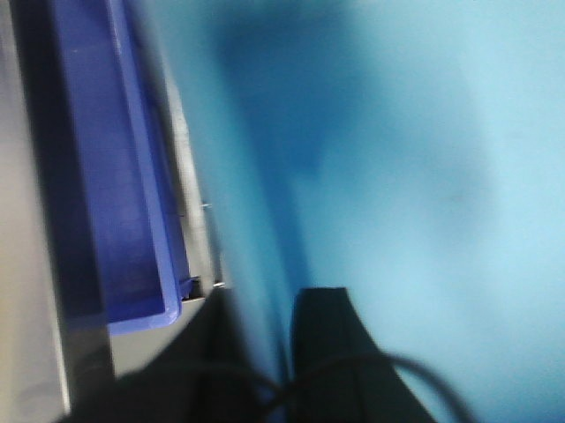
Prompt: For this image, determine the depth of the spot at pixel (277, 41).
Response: 7.4 inches

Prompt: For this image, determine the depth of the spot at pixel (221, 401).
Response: 2.8 inches

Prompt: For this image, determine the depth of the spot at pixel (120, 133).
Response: 29.1 inches

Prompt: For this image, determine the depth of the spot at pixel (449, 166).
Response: 7.3 inches

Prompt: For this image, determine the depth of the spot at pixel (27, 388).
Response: 6.8 inches

